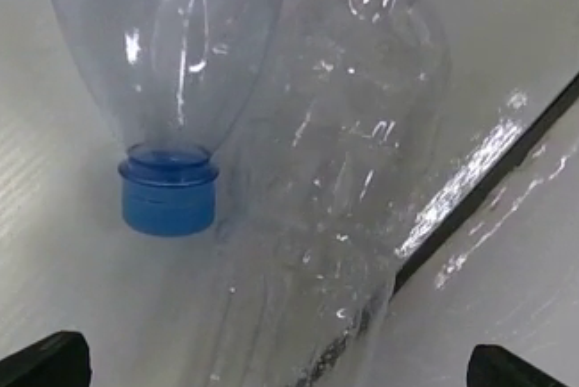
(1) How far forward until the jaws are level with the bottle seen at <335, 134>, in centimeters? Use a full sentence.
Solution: In the pointing direction, the distance still to close between the jaws and the bottle seen at <335, 134> is 12.9cm.
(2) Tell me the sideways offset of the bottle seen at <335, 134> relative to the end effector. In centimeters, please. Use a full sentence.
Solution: The lateral shift required before the jaws line up with the bottle seen at <335, 134> is 1.7cm right.
